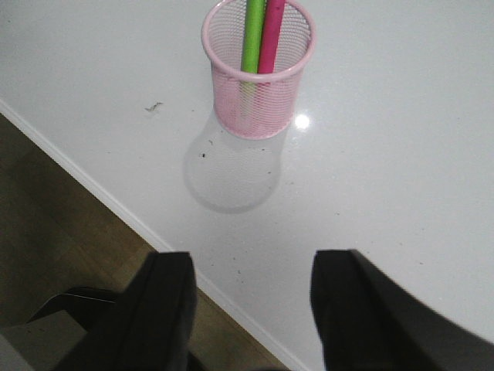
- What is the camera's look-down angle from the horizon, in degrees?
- About 68 deg
